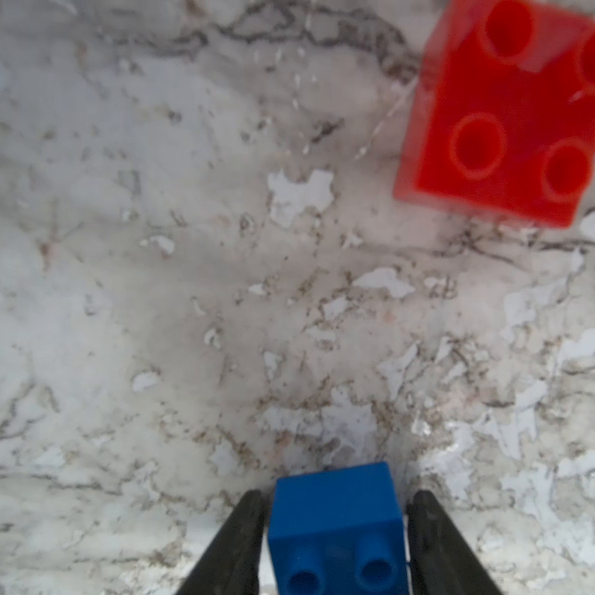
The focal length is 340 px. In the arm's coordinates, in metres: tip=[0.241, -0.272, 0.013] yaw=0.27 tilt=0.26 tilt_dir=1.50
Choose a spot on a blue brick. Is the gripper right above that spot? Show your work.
Blue brick: at (335, 531)
Spot straight below the gripper: (334, 503)
Gap right in the picture ~ -0.002 m
Gap up in the picture ~ 0.009 m, after correcting for the viewing angle (in raw pixels, the point is below the landing spot)
Picture right, in the arm's axes = (cos(yaw), sin(yaw)) = (cos(0.27), sin(0.27)) = (0.964, 0.267)
Picture up, in the arm's axes = (-sin(yaw), cos(yaw)) = (-0.267, 0.964)
Move = gap right * picture right + gap up * picture up = -0.002 * (0.964, 0.267) + 0.009 * (-0.267, 0.964) = (-0.004, 0.008) m
Target = tip + move = (0.241, -0.272) + (-0.004, 0.008) = (0.237, -0.264) m
Distance to move = sqrt((-0.004)**2 + 0.008**2) = 0.009 m
Lined up (within 0.02 m)? 0.009 < 0.02, so yes
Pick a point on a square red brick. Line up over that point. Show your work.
Square red brick: at (511, 115)
Spot straight below the gripper: (334, 503)
Gap right in the picture ~ 0.030 m
Gap up in the picture ~ 0.088 m
Picture right, in the arm's axes = (cos(yaw), sin(yaw)) = (cos(0.27), sin(0.27)) = (0.964, 0.267)
Picture up, in the arm's axes = (-sin(yaw), cos(yaw)) = (-0.267, 0.964)
Move = gap right * picture right + gap up * picture up = 0.030 * (0.964, 0.267) + 0.088 * (-0.267, 0.964) = (0.005, 0.093) m
Target = tip + move = (0.241, -0.272) + (0.005, 0.093) = (0.246, -0.179) m
Distance to move = sqrt(0.005**2 + 0.093**2) = 0.093 m
Lined up before moving (within 0.02 m)? 0.093 >= 0.02, so no
